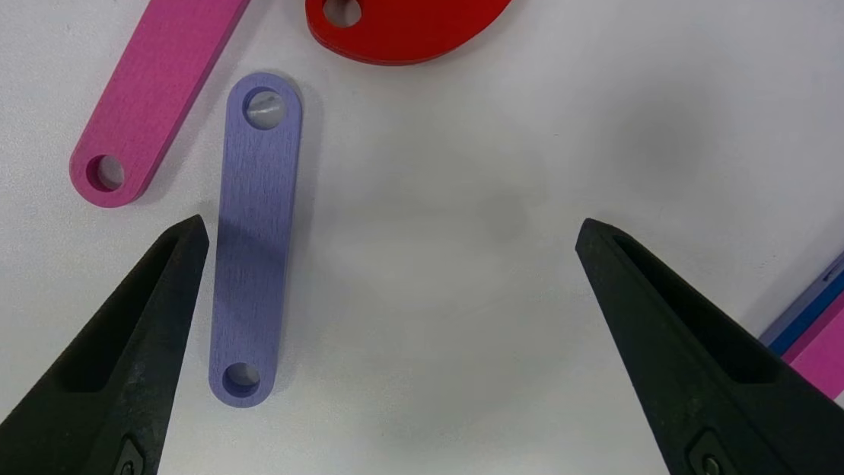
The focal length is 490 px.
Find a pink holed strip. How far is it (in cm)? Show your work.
Position in the image: (140, 115)
Edges: (117, 63), (193, 104)
Size in the image = √((193 − 117)² + (104 − 63)²) = 86 px
Real size ≈ 2.0 cm
Depth = focal length × real size / size in the image = 490 × 2.0 / 86 = 11.4 cm
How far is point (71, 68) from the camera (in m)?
0.121
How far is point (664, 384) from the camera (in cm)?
8.8
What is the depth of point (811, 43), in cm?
13.3
